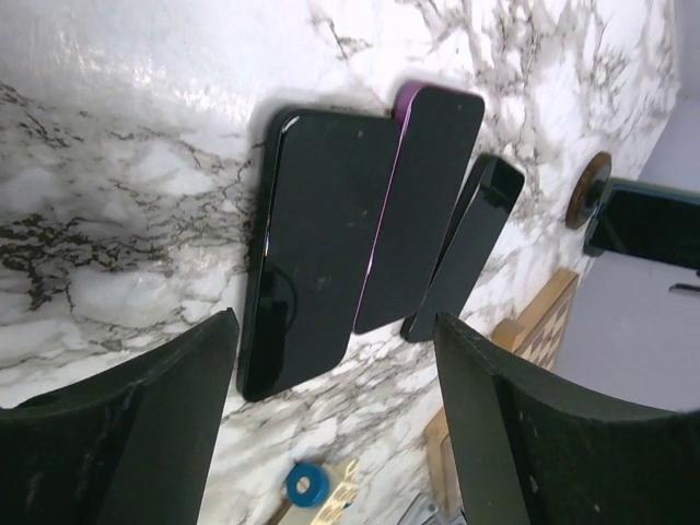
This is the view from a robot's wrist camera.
Input: I want the one farther from the camera, the spot at pixel (263, 161) or the spot at pixel (602, 354).
Output: spot at pixel (602, 354)
Input: What is the distance between the camera and the spot at pixel (386, 455) (m)?
Output: 0.405
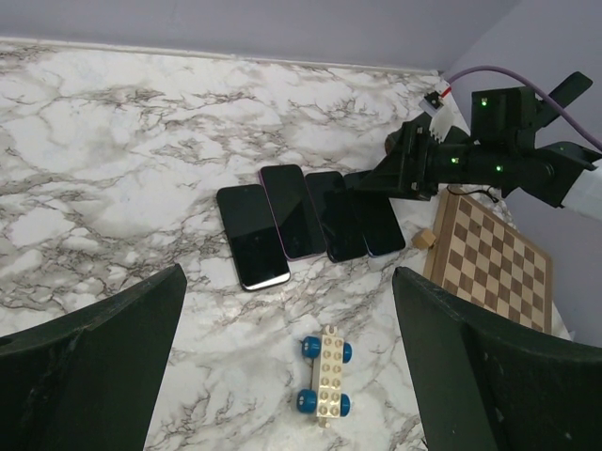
Input: I want the one farther from the camera, the spot at pixel (211, 123) or the spot at pixel (573, 116).
Output: spot at pixel (573, 116)
Input: What is the distance between the camera and the spot at pixel (79, 178) (m)?
Output: 0.434
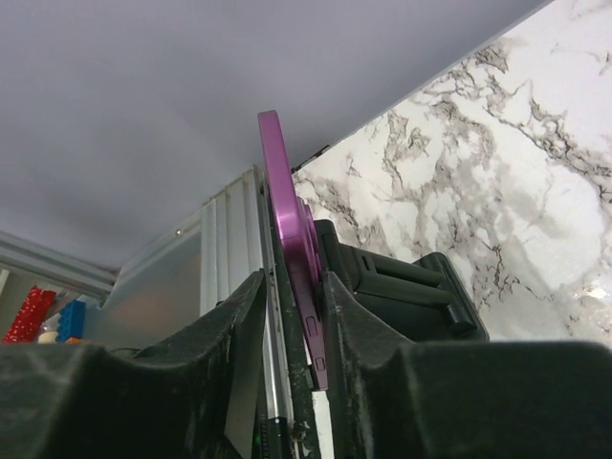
Input: I want the one farther from the camera, the spot at pixel (22, 194) or the spot at pixel (539, 230).
Output: spot at pixel (22, 194)
Input: What is the distance between the camera and the spot at pixel (569, 261) (m)?
Output: 0.212
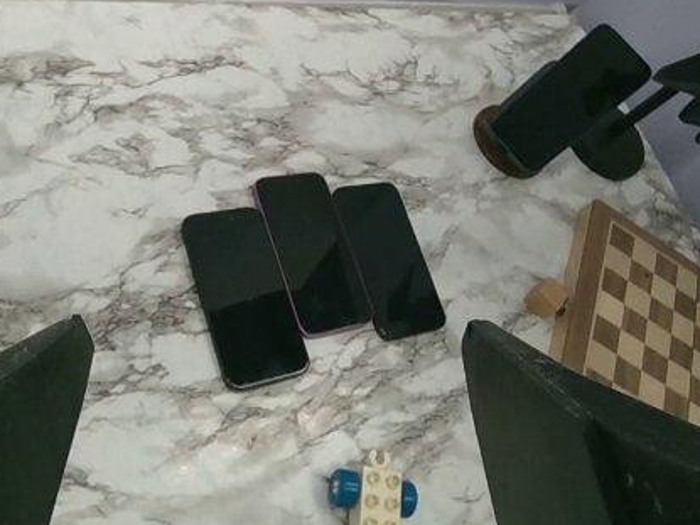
Input: I want the one farther from the camera, the spot at pixel (365, 14) or the spot at pixel (103, 211).
Output: spot at pixel (365, 14)
Input: What is the distance between the camera and the spot at pixel (395, 286) (m)?
Output: 0.585
